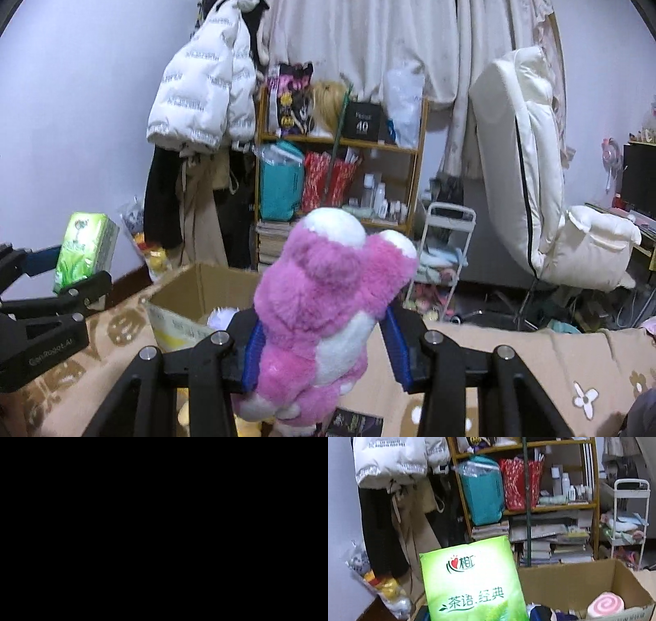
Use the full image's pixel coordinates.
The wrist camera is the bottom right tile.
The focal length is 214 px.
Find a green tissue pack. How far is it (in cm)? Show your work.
Position in the image: (482, 611)
Opposite edges: (431, 619), (524, 598)
Apparent span = sqrt((524 - 431)**2 + (619 - 598)**2) = 95 px
Actual span ~ 4.9 cm
Distance = focal length * actual span / apparent span = 214 * 4.9 / 95 = 11.0 cm
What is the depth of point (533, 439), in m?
0.859
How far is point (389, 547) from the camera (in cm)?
93.5
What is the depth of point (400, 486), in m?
0.881
